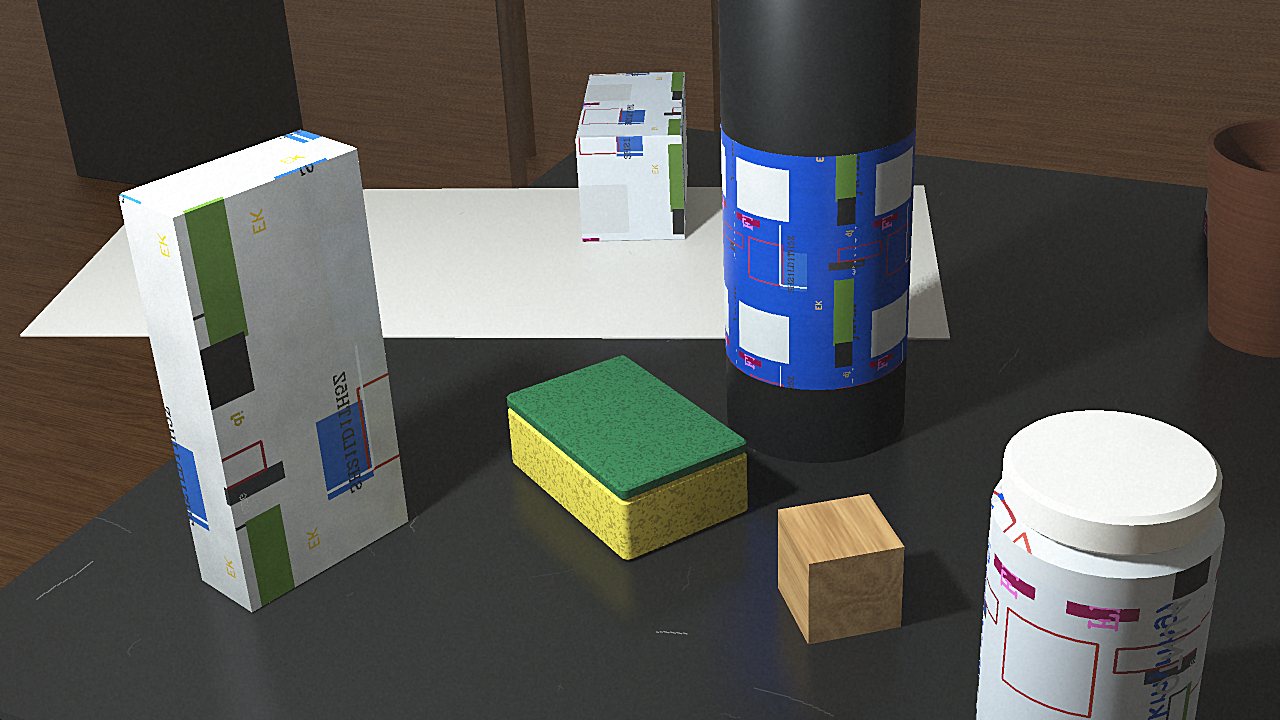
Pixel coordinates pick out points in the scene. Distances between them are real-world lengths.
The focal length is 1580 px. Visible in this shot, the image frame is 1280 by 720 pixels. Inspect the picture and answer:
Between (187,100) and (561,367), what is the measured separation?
229.1 centimetres

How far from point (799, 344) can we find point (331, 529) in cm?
22.5

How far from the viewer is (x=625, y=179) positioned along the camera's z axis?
96.5 centimetres

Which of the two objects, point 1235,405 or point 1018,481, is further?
point 1235,405

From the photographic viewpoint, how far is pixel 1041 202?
3.319 feet

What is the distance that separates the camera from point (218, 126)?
302.8 cm

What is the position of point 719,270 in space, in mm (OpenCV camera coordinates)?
(47, -53, 941)

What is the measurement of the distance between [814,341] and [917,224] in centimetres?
29.5

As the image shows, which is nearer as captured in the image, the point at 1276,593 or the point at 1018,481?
the point at 1018,481

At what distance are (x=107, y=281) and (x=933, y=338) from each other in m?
0.500

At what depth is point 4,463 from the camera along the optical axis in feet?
7.083

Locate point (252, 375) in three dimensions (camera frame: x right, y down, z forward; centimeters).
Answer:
(-15.5, 0.6, 62.9)

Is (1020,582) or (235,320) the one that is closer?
(1020,582)

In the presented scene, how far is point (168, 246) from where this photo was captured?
590 millimetres

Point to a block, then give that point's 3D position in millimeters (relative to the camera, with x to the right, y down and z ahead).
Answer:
(840, 568), at (79, 82, 617)

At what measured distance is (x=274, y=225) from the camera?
61.5 centimetres

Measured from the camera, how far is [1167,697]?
20.45 inches

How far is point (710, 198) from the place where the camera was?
1040 mm
